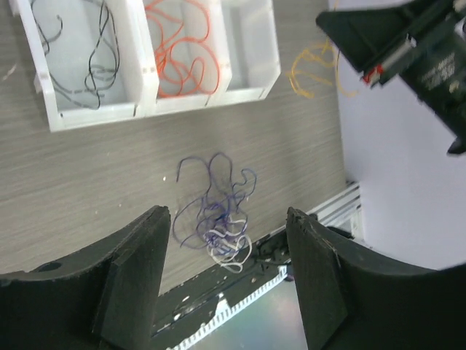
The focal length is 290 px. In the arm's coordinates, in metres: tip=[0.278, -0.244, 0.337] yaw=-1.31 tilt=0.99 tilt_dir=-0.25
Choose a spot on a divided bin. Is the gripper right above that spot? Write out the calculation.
Divided bin: at (135, 76)
Going straight down, the gripper lands at: (92, 178)
Offset right in the image: about 0.043 m
Offset up in the image: about 0.137 m
Image right, in the arm's axes = (cos(yaw), sin(yaw)) = (cos(-1.31), sin(-1.31)) = (0.258, -0.966)
Image up, in the arm's axes = (-sin(yaw), cos(yaw)) = (0.966, 0.258)
Move = offset right * image right + offset up * image up = 0.043 * (0.258, -0.966) + 0.137 * (0.966, 0.258) = (0.143, -0.006) m
New position = tip + move = (0.278, -0.244) + (0.143, -0.006) = (0.421, -0.250) m
Length of the move = sqrt(0.143^2 + (-0.006)^2) = 0.143 m
Lined up (within 0.02 m)? 0.143 >= 0.02, so no
